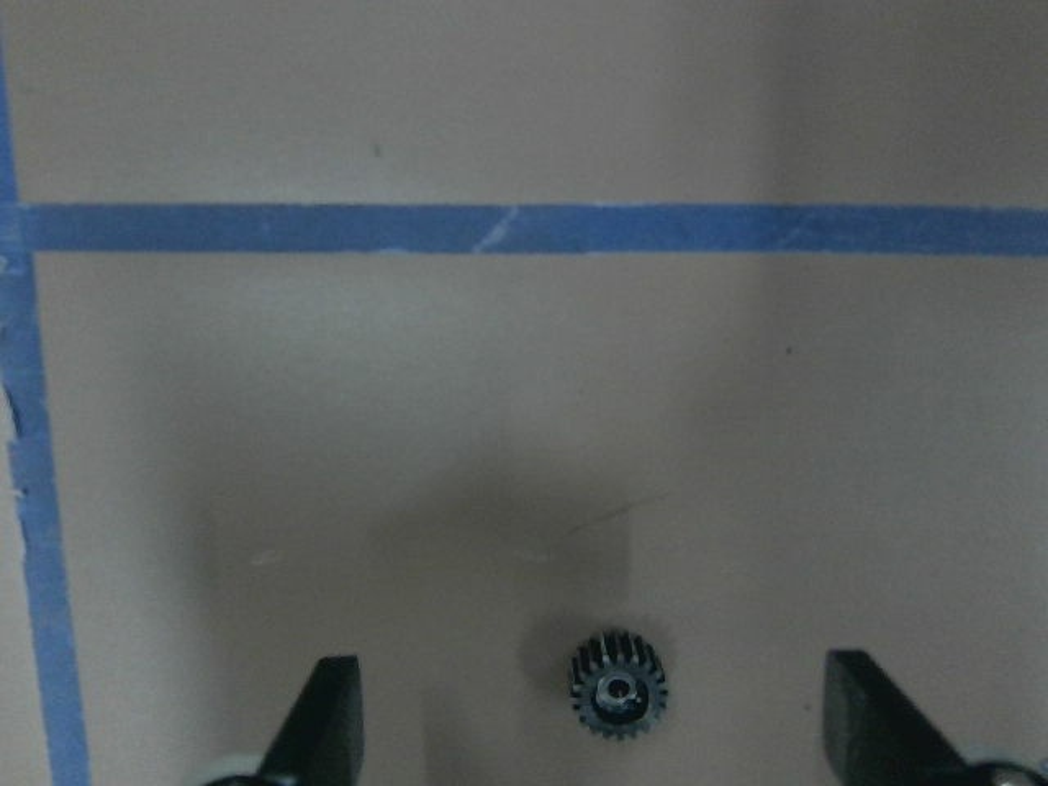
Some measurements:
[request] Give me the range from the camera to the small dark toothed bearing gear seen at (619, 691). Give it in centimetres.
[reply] 17.5 cm
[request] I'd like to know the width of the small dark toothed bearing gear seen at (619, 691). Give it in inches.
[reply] 0.8 in
